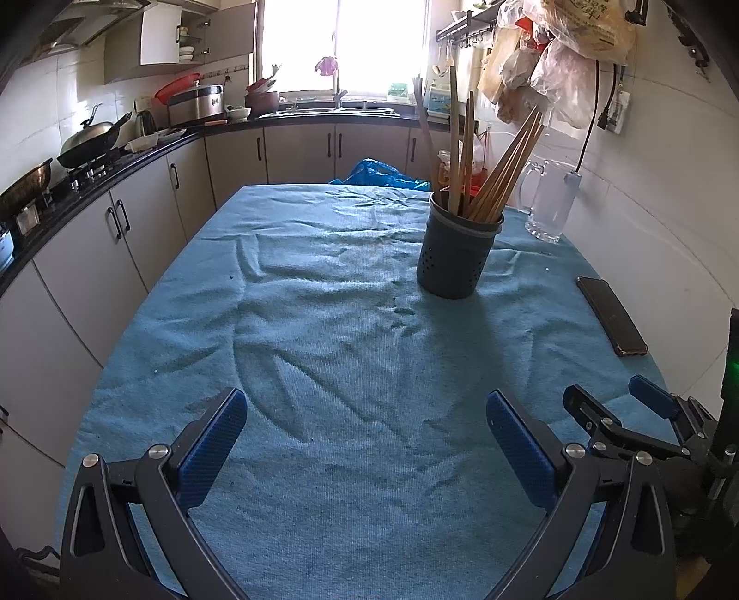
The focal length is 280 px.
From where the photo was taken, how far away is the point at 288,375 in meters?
0.226

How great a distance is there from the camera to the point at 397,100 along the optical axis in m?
1.507

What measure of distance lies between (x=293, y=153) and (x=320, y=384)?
4.543 feet

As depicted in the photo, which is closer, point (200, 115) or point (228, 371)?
point (228, 371)

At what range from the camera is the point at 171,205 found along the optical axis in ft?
3.280

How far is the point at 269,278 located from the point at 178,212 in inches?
45.52

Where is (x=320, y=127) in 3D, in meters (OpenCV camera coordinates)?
(-0.228, -0.883, 1.179)

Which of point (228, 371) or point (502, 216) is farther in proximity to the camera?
point (502, 216)

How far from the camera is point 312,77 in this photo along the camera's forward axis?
4.693ft

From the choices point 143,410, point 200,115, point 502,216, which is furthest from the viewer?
point 200,115

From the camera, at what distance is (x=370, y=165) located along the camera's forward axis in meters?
0.884

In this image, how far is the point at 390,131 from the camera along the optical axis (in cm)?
119.8

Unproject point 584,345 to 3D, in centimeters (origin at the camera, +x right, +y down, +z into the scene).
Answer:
(26.7, 4.7, 27.3)

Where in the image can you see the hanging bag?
(587,27)

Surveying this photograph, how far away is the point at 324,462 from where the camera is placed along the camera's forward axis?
17.6cm

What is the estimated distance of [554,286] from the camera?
35.3 cm

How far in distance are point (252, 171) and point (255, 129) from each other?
0.238m

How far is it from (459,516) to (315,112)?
1624mm
